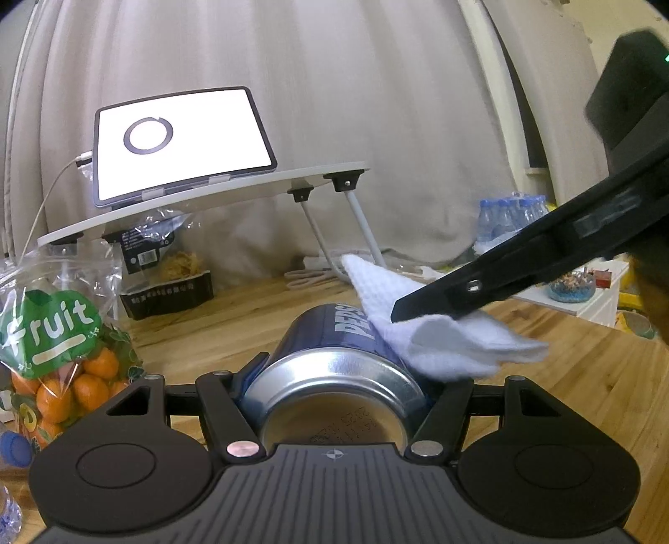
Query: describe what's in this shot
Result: A black gripper is around a dark blue can on a wooden surface while another black tool holds a white cloth against it, with a bag of oranges and a lit tablet on a white stand behind.
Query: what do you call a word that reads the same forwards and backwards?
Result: It's called a palindrome.
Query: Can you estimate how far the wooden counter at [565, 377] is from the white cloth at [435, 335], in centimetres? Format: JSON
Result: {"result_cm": 19}
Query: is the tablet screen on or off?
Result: on, lit up white
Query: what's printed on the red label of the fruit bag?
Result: the label is green, it says "fruit"
